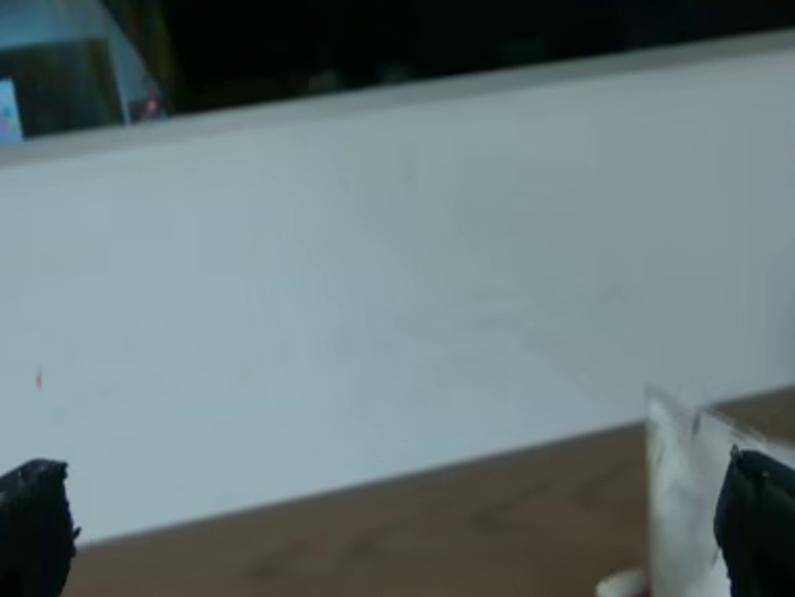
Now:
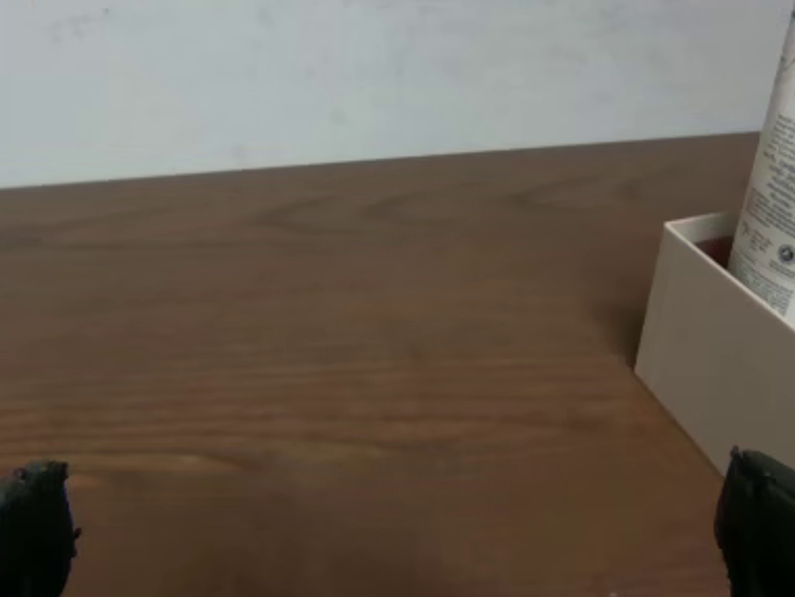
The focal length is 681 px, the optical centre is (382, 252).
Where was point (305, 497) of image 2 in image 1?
out of view
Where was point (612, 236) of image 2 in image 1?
[573, 553]
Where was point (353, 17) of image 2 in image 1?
[318, 368]
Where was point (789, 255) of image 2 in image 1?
out of view
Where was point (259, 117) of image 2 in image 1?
[242, 462]
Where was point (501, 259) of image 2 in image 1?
[475, 595]
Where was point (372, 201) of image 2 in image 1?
[351, 537]
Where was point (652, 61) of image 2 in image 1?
[582, 366]
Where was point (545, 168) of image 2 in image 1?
[506, 476]
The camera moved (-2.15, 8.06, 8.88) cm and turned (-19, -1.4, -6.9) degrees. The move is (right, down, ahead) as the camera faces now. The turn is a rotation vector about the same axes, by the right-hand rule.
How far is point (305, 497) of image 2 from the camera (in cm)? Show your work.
Match in image 1: out of view, so can't triangulate
Depth by eye ≈ 30.2 cm
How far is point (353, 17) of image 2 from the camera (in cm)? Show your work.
Match in image 1: (318, 368)
Lens distortion: small
Without the rotation = (318, 368) rotated by (19, 1.4, 6.9) degrees = (335, 133)
Shift in y = 133 - 17 = 116 px
Pixels from centre = 133 - 252 = -119 px
Depth = (focal length × move down - pixels from centre × move ahead) / shift = (681 × 8.06 - (-119) × 8.88) / 116 = (5488.86 - (-1056.72)) / 116 = 6545.58 / 116 = 56.4 cm
